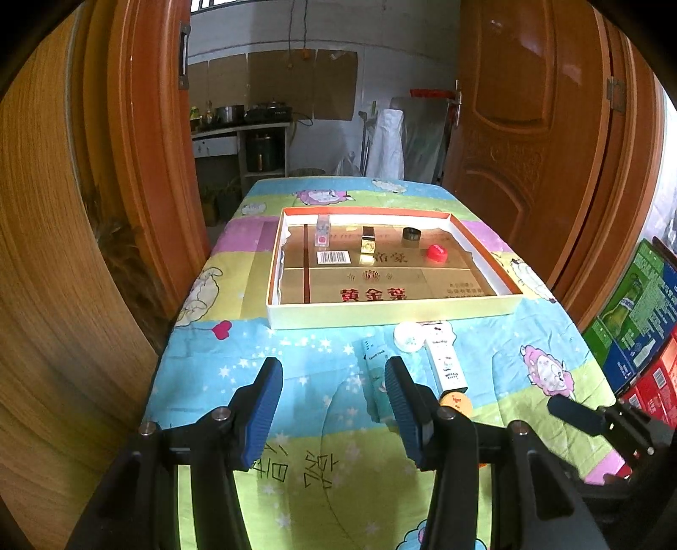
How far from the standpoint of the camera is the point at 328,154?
1999mm

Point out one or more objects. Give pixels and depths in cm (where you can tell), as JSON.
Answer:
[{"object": "gold box", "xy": [368, 243], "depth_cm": 34.0}, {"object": "clear little box", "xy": [322, 230]}, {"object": "red cap", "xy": [436, 252], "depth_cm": 34.5}, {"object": "shallow cream tray", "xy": [393, 315], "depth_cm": 25.3}, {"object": "black cap", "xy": [410, 235], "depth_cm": 38.9}, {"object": "bright cartoon cloth", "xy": [211, 372], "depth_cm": 20.6}]

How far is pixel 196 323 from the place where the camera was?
0.248m

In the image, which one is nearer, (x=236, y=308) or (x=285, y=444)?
(x=285, y=444)

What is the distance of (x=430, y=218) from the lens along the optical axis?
0.429 metres

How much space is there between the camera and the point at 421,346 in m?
0.238

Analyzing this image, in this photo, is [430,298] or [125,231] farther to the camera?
[430,298]

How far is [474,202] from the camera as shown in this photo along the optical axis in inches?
36.33

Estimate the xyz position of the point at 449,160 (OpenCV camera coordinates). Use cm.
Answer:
(57.1, -67.5, 108.6)

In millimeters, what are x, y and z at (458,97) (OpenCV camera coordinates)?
(577, -934, 854)

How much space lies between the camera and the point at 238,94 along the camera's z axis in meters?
1.555

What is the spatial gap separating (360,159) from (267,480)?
7.570ft

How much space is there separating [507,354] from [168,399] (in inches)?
13.35

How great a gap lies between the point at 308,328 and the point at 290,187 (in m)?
0.461

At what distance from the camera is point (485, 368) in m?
0.222

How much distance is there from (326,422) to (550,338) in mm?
300

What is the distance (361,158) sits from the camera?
1955 millimetres
